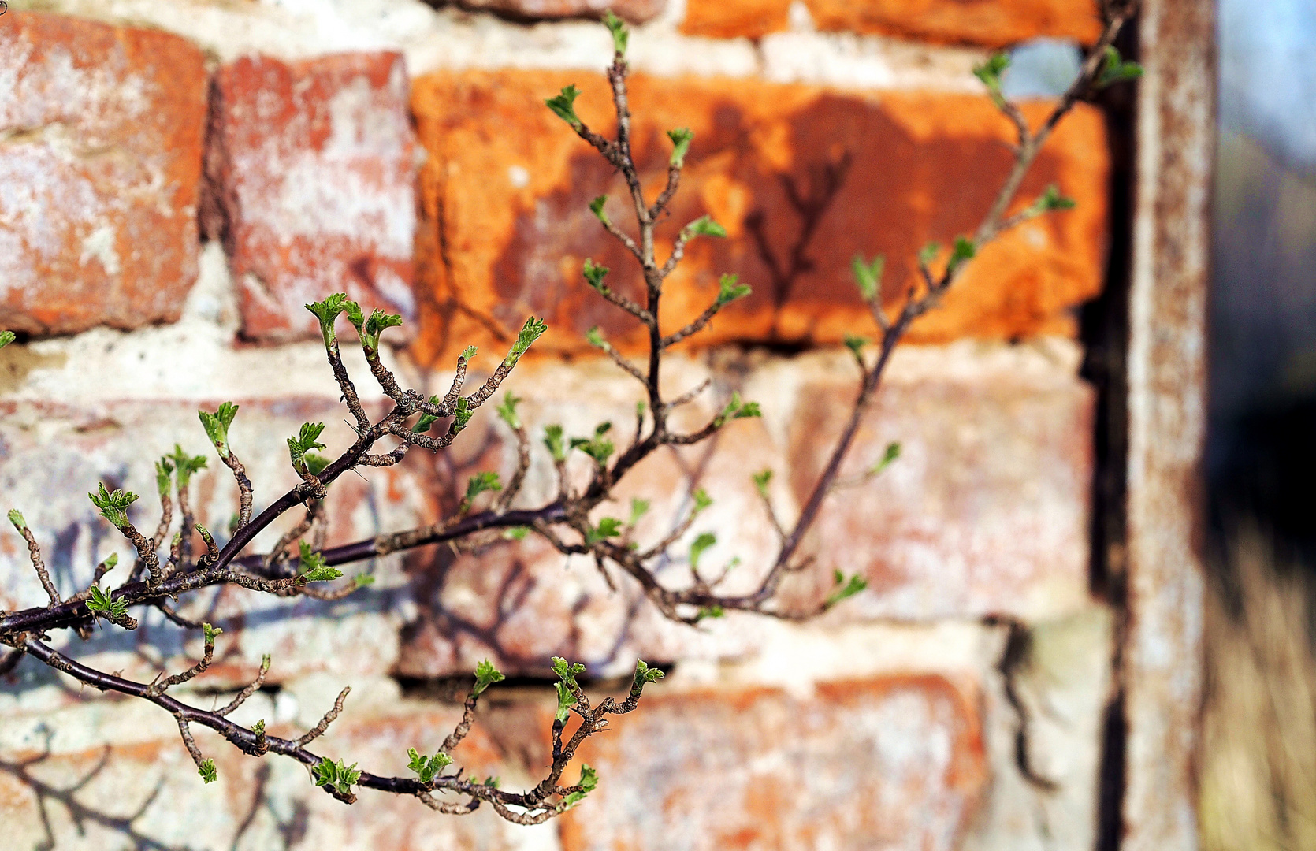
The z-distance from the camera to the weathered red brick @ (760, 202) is 0.45m.
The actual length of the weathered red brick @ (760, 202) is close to 0.25m.
